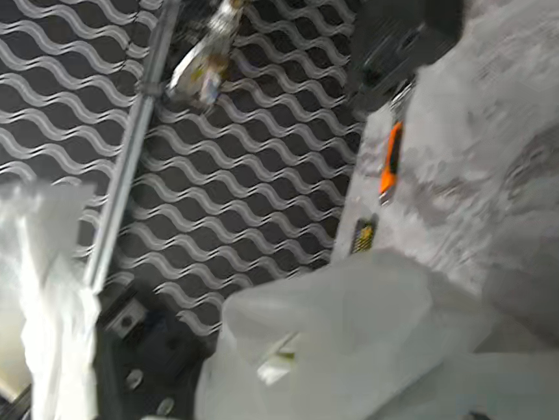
1. What's the distance from my viewpoint to the spot at pixel (x=78, y=180)? [centimetres] Just the number.
73.8
2. What's the z-distance of the spot at pixel (x=435, y=209) from the camera? [centimetres] Just the number.
54.7
3. Distance of the spot at pixel (x=45, y=143) from the lens? [centimetres] Just the number.
72.4
4. I want to know how far the spot at pixel (x=514, y=203) is from the camera. [centimetres] Just the number.
42.7
